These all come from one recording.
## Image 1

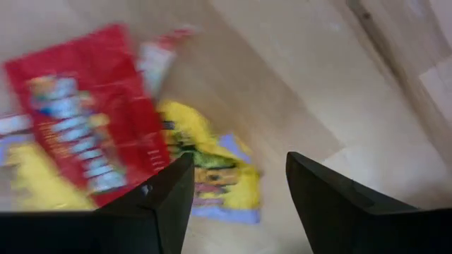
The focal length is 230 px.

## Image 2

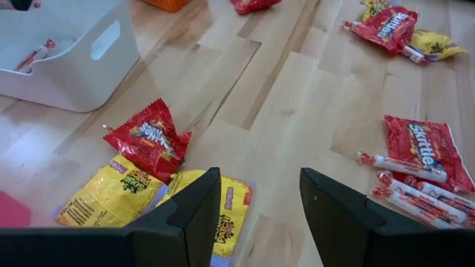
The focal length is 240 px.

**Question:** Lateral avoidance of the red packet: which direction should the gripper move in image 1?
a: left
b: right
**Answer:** b

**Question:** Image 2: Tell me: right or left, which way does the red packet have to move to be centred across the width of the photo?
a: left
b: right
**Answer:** b

